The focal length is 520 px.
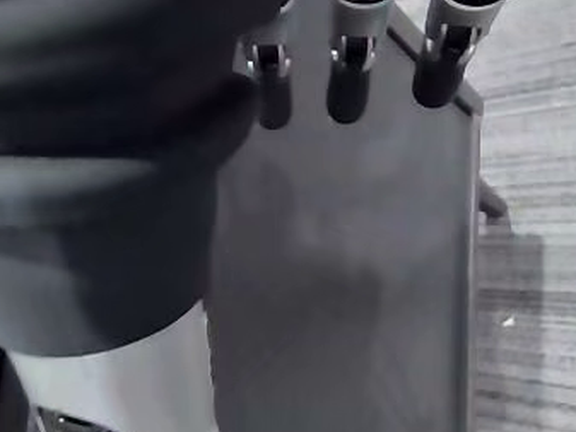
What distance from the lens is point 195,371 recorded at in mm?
71

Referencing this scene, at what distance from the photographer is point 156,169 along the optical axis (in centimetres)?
5.3

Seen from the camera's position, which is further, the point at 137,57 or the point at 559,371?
the point at 559,371

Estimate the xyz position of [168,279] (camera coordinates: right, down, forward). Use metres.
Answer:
(-0.014, 0.007, 0.061)

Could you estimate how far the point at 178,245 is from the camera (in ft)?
0.197

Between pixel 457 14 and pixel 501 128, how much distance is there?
0.603 m

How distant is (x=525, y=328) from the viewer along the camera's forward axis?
24.38 inches

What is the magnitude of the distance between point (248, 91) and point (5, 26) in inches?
1.05

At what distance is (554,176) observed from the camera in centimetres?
62.7

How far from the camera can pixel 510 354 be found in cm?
62.5

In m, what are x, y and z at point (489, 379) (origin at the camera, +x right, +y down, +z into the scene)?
(0.245, 0.199, 0.634)

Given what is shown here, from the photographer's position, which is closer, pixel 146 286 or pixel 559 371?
pixel 146 286

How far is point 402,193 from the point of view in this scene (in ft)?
1.019

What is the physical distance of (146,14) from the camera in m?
0.043

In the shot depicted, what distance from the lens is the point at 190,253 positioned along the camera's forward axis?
6.2 centimetres

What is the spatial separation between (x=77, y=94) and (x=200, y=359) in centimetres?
4.1

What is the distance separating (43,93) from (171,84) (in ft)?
0.037

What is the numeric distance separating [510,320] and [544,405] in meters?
0.100

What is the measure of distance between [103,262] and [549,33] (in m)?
0.733

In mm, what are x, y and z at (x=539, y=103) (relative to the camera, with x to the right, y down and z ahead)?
(312, -141, 650)

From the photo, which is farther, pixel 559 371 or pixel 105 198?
pixel 559 371
